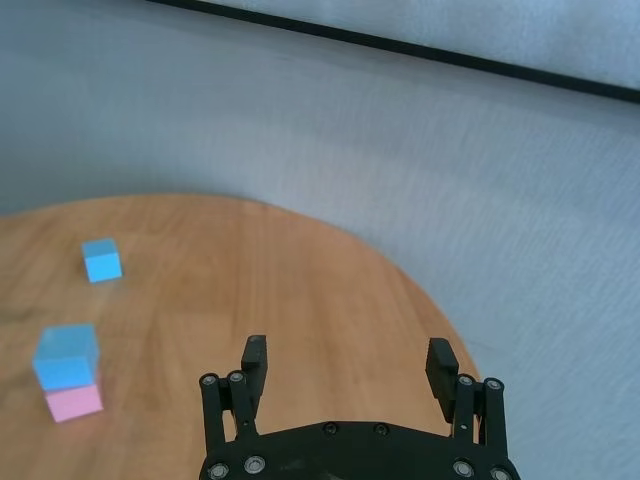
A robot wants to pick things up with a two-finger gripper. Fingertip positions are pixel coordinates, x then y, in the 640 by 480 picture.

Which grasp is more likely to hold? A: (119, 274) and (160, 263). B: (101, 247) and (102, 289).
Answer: B

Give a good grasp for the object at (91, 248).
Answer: [[74, 272], [129, 261]]

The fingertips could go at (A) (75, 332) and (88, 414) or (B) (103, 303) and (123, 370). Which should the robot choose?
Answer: A

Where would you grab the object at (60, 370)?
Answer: [[29, 378], [115, 369]]

